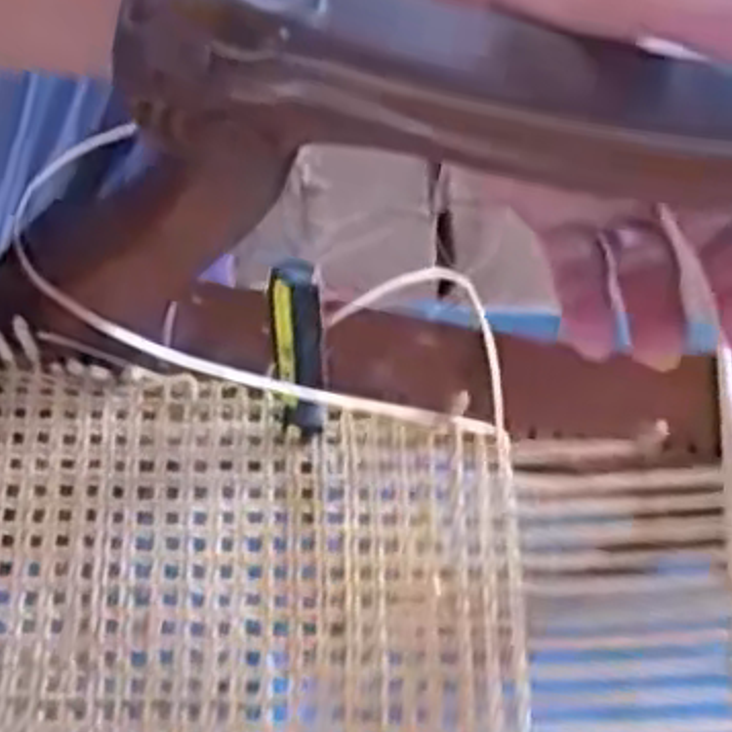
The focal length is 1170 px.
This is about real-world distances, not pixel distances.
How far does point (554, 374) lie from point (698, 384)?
0.069m

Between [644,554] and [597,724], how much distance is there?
8.1 centimetres

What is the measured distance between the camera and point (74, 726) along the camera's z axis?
0.498m

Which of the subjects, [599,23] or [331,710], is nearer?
[599,23]

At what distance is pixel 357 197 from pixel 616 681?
0.616m

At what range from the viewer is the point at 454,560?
53.8cm

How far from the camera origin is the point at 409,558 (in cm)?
53.7

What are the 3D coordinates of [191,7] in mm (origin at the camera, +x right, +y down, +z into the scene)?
(-49, -101, 326)

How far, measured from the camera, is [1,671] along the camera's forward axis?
50.4cm

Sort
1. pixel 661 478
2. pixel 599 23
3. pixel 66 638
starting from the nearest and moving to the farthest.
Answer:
pixel 599 23 → pixel 66 638 → pixel 661 478

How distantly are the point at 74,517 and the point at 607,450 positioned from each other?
0.254m

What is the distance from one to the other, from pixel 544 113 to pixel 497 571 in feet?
0.824

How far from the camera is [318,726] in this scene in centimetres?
50.9

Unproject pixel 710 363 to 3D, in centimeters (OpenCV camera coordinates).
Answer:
(16.5, -0.1, 57.2)

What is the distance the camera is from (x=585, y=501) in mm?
556

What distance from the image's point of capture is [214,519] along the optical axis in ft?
1.760

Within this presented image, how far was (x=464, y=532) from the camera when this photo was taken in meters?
0.543

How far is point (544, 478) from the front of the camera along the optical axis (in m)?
0.559

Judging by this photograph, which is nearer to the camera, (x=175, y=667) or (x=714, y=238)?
(x=714, y=238)

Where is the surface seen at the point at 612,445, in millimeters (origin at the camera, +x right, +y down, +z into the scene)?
(117, 38, 565)

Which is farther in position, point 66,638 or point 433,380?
point 433,380

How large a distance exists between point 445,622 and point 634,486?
0.368 ft

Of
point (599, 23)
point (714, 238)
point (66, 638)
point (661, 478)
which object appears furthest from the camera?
point (661, 478)
